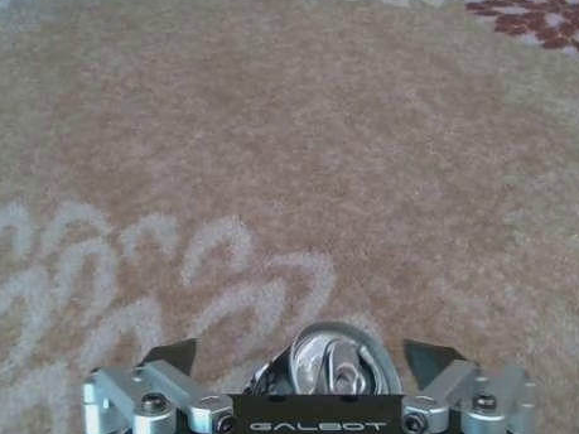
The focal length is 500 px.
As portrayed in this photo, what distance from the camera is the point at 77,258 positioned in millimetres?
272

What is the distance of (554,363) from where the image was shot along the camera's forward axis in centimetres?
24.3

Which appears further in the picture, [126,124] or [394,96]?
[394,96]

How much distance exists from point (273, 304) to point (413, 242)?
94 mm

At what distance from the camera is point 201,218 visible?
0.30 meters

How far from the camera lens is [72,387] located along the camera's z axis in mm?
220

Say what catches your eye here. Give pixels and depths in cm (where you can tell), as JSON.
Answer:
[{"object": "floor", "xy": [297, 148], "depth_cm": 35.0}, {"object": "crushed can", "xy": [332, 365]}]

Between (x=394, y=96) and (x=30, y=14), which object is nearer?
(x=394, y=96)

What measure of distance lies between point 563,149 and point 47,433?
1.222 ft

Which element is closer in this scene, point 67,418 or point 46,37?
point 67,418

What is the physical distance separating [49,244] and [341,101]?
237 mm

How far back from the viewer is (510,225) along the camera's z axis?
1.012 ft

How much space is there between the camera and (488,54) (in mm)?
460

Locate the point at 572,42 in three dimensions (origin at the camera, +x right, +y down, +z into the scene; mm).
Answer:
(272, -168, 486)

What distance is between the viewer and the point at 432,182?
1.089 feet

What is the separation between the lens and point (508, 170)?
1.132ft

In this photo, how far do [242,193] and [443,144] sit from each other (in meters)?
0.15

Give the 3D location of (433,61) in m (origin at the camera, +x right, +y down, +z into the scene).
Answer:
(0.127, -0.138, 0.445)
